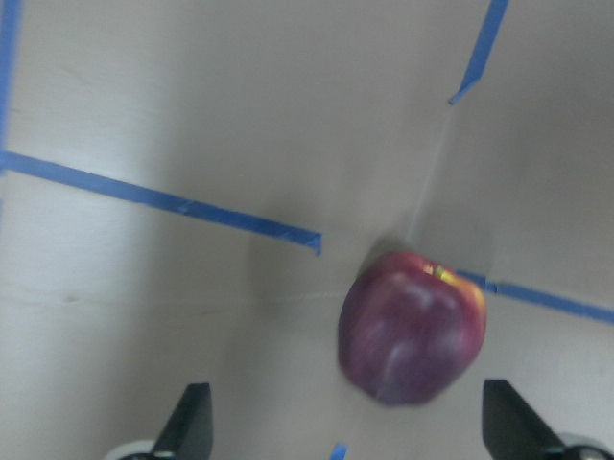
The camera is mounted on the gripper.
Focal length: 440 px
Query: Looking at this photo, what's the depth of the spot at x=489, y=305? I need it in cm. A rough figure will do.
Result: 29 centimetres
Query: Would you say the spot at x=21, y=24 or the spot at x=18, y=430 is farther from the camera?
Result: the spot at x=18, y=430
Query: Find the real distance, not the image one, between the spot at x=489, y=305 and the spot at x=18, y=430. I need it in cm. A rough figure will do.
Result: 31 centimetres
Query: Who's farther from the camera here, the spot at x=1, y=88 or the spot at x=590, y=201?
Result: the spot at x=590, y=201
Query: Depth of the spot at x=223, y=395 from the viewer? I need it in cm. A rough figure will do.
Result: 29 centimetres
Query: Please tell me the depth of the spot at x=169, y=156 as seen from the camera. I need it in cm. A rough figure will do.
Result: 25 centimetres
Query: Now find how far the spot at x=21, y=24 is from the spot at x=223, y=395. I need it in cm. A rough figure will do.
Result: 24 centimetres
